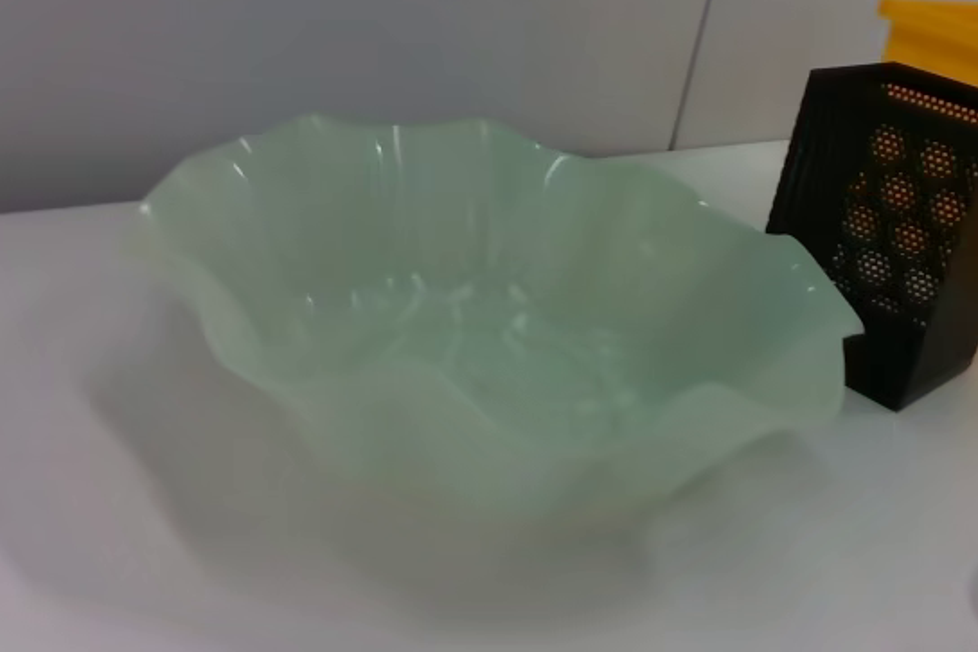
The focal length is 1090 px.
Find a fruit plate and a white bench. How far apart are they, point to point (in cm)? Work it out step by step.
Fruit plate: at (498, 349), depth ≈ 38.5 cm
White bench: at (47, 311), depth ≈ 35.6 cm
Difference across the image ≈ 14.5 cm
Depth difference = 38.5 - 35.6 = 2.9 cm
Distance = √(difference across the image² + depth difference²) = √(14.5² + 2.9²) = 14.8 cm
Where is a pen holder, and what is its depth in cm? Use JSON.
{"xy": [914, 230], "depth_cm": 38.9}
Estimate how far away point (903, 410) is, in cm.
40.7
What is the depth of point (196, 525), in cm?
27.6
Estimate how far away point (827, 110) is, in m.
0.402
